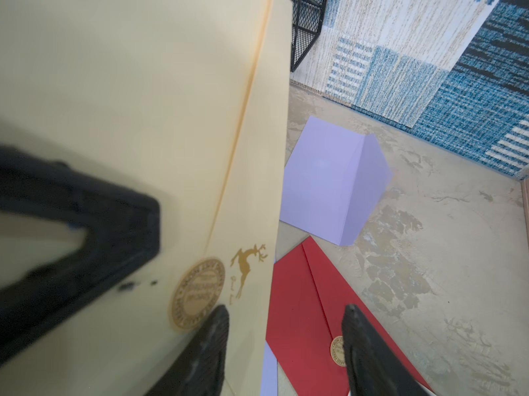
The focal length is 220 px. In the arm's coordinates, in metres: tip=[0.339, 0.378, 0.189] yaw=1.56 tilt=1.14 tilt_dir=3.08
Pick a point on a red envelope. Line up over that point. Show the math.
Red envelope: at (312, 293)
Where the gripper would land: (266, 359)
Offset right in the image ≈ 0.049 m
Offset up in the image ≈ 0.061 m
Image right, in the arm's axes = (cos(yaw), sin(yaw)) = (cos(1.56), sin(1.56)) = (0.011, 1.000)
Image up, in the arm's axes = (-sin(yaw), cos(yaw)) = (-1.000, 0.011)
Move = offset right · image right + offset up · image up = 0.049 · (0.011, 1.000) + 0.061 · (-1.000, 0.011) = (-0.060, 0.050) m
Target = tip + move = (0.339, 0.378) + (-0.060, 0.050) = (0.279, 0.428) m
Length of the move = √((-0.060)² + 0.050²) = 0.078 m
Lined up before the move (within 0.02 m)? 0.078 ≥ 0.02, so no
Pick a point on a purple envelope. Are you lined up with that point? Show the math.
Purple envelope: at (337, 178)
Where the gripper would land: (266, 359)
Offset right in the image ≈ 0.097 m
Offset up in the image ≈ 0.227 m
Image right, in the arm's axes = (cos(yaw), sin(yaw)) = (cos(1.56), sin(1.56)) = (0.011, 1.000)
Image up, in the arm's axes = (-sin(yaw), cos(yaw)) = (-1.000, 0.011)
Move = offset right · image right + offset up · image up = 0.097 · (0.011, 1.000) + 0.227 · (-1.000, 0.011) = (-0.226, 0.099) m
Target = tip + move = (0.339, 0.378) + (-0.226, 0.099) = (0.113, 0.477) m
Length of the move = √((-0.226)² + 0.099²) = 0.247 m
Lined up (within 0.02 m)? 0.247 ≥ 0.02, so no
